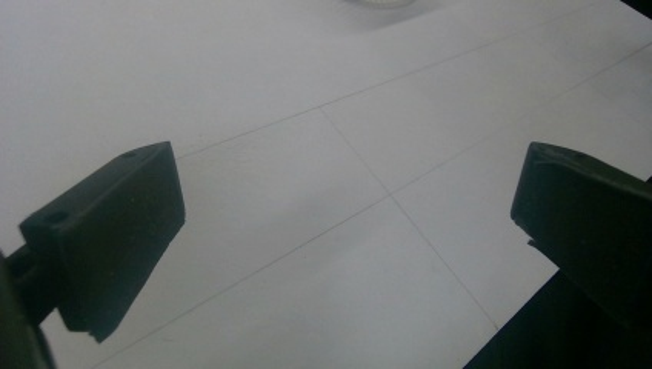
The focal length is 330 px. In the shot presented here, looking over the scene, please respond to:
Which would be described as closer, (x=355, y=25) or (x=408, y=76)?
(x=408, y=76)

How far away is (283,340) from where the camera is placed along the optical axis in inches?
7.03

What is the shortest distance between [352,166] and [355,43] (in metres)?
0.146

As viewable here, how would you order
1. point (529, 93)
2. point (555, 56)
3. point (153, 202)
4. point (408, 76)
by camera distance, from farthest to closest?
point (555, 56), point (529, 93), point (408, 76), point (153, 202)

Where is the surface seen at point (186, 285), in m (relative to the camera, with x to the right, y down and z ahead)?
(-0.077, 0.055, 0.183)

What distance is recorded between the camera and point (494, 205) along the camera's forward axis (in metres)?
0.255

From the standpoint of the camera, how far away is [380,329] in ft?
0.628

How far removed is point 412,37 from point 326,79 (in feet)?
0.408

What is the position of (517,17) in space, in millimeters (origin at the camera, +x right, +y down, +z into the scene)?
(240, -210, 416)

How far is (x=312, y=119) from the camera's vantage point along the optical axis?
264 millimetres

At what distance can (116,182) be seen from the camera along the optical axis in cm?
6.4

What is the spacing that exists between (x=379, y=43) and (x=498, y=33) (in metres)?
0.163

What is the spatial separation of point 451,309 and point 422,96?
187 mm

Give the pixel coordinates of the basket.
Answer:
(380, 3)

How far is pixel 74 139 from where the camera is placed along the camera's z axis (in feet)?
0.705

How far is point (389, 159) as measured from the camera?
258 millimetres

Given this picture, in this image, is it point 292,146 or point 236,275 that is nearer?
point 236,275

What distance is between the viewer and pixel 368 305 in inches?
7.77
